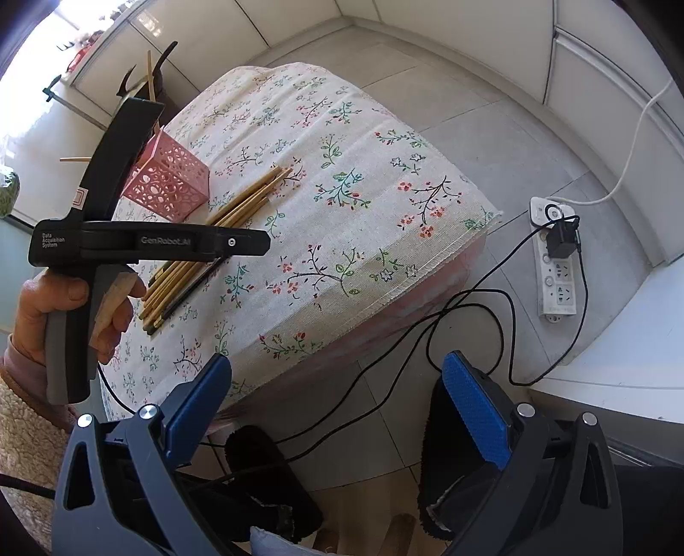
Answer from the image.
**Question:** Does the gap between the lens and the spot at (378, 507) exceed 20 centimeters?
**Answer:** Yes.

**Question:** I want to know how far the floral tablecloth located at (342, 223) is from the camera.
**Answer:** It's roughly 21.4 centimeters from the lens.

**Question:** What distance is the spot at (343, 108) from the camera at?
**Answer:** I'd estimate 25.2 centimeters.

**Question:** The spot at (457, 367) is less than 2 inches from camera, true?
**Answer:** No.

